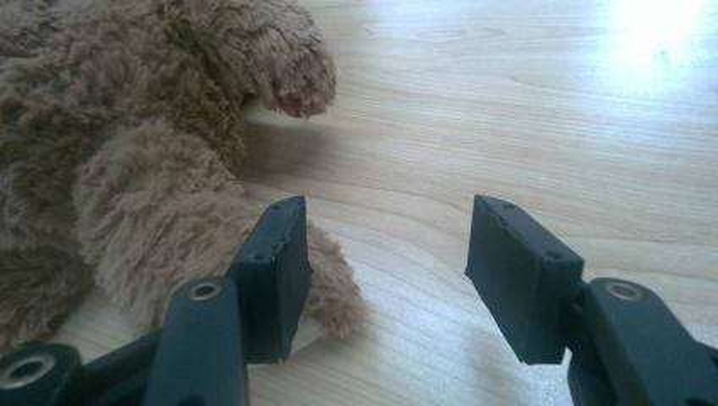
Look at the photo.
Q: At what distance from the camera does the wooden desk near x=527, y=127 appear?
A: approx. 18.8 centimeters
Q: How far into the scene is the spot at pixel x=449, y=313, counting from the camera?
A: approx. 14.1 centimeters
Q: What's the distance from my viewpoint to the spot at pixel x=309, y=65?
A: approx. 18.3 centimeters
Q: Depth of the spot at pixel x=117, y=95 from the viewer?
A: approx. 16.4 centimeters
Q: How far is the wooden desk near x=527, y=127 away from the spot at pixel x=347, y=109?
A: approx. 10.9 centimeters
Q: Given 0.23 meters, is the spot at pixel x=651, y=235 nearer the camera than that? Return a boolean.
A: true
